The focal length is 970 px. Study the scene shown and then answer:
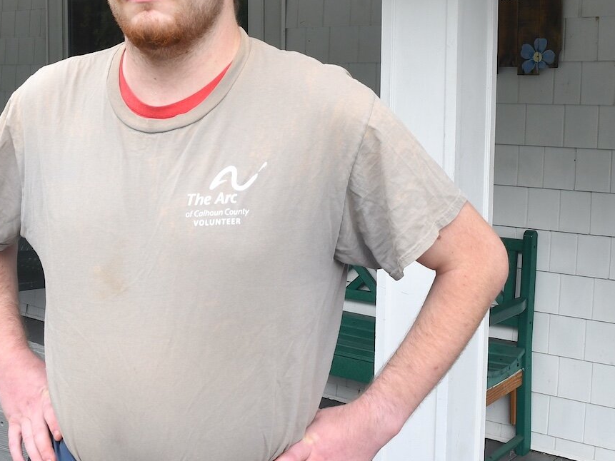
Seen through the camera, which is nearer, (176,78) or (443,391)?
(176,78)

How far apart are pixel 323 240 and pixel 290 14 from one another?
3.94 metres

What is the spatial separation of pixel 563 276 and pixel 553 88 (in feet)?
2.72

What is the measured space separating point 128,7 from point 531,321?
11.5 ft

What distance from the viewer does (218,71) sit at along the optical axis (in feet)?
4.17

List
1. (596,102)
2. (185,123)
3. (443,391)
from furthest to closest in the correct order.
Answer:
(596,102) → (443,391) → (185,123)

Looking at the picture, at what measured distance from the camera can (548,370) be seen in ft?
14.7

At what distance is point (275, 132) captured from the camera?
122 centimetres

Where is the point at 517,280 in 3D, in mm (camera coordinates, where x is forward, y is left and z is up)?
(4517, -952, -223)

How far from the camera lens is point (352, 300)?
16.3 feet

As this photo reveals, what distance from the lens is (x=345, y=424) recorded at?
4.16 ft

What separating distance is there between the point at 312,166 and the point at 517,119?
3.38m

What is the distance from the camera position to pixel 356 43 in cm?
483

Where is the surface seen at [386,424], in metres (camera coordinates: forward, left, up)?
(1.28, -0.10, -0.25)

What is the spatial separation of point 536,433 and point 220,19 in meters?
3.70

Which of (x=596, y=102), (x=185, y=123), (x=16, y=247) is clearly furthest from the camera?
(x=596, y=102)

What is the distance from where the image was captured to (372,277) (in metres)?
4.87

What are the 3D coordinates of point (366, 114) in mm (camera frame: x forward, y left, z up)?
(1238, -74, 147)

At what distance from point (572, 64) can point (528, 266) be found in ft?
2.95

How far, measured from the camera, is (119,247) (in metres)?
1.23

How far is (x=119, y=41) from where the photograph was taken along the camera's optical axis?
5841 millimetres

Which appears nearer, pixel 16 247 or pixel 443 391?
pixel 16 247
